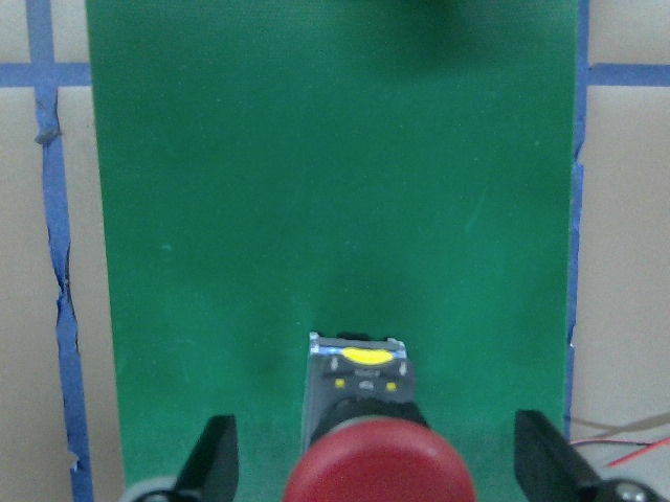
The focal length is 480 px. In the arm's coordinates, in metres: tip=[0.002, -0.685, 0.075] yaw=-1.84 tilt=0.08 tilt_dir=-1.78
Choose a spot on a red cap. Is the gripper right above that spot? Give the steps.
Red cap: at (375, 468)
Where the gripper would land: (373, 429)
Offset right in the image ≈ -0.006 m
Offset up in the image ≈ 0.009 m (measured in the arm's xy plane; from this camera angle, the point appears below the landing spot)
Image right, in the arm's axes = (cos(yaw), sin(yaw)) = (cos(-1.84), sin(-1.84)) = (-0.266, -0.964)
Image up, in the arm's axes = (-sin(yaw), cos(yaw)) = (0.964, -0.266)
Move = offset right * image right + offset up * image up = -0.006 * (-0.266, -0.964) + 0.009 * (0.964, -0.266) = (0.010, 0.003) m
Target = tip + move = (0.002, -0.685) + (0.010, 0.003) = (0.012, -0.682) m
Distance to move = sqrt(0.010^2 + 0.003^2) = 0.010 m
Lined up (within 0.02 m)? 0.010 < 0.02, so yes
